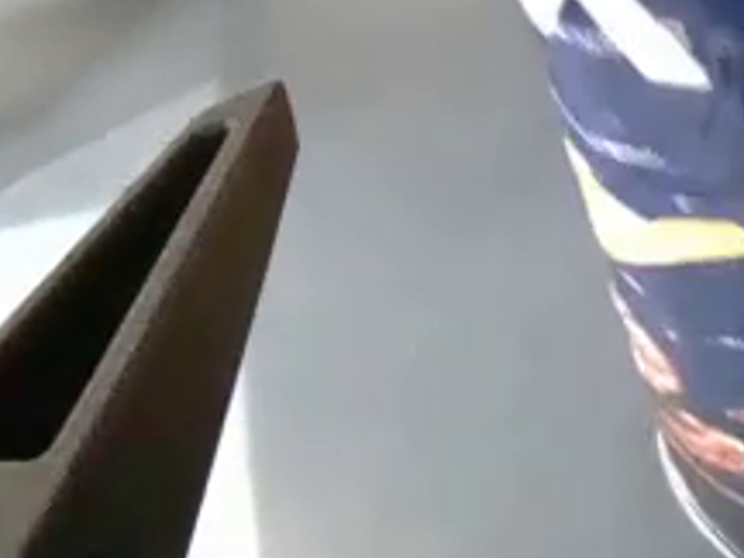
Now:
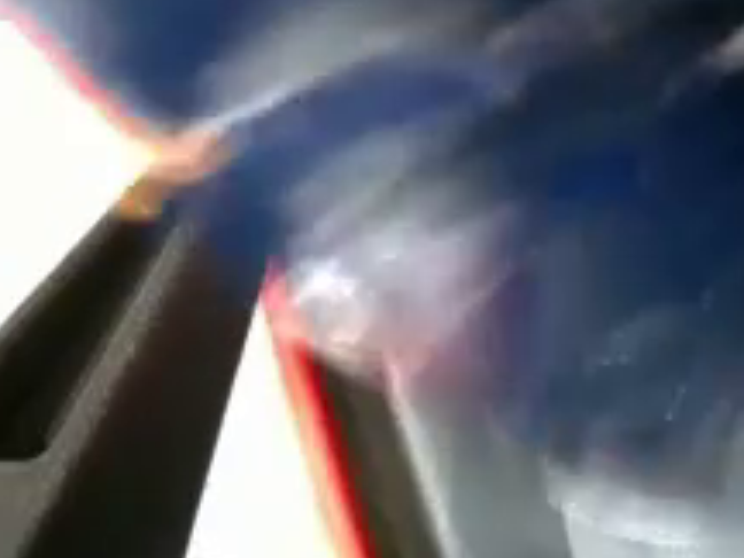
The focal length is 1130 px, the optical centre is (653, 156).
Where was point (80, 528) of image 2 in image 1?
on the gripper
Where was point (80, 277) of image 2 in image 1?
on the gripper
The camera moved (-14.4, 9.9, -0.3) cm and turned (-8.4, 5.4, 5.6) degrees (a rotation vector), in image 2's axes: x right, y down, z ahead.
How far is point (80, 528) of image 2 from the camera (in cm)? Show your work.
Match in image 1: it moves with the camera, so can't triangulate
Estimated depth: about 7.7 cm
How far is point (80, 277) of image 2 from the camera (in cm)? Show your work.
Match in image 1: it moves with the camera, so can't triangulate
Estimated depth: about 9.1 cm
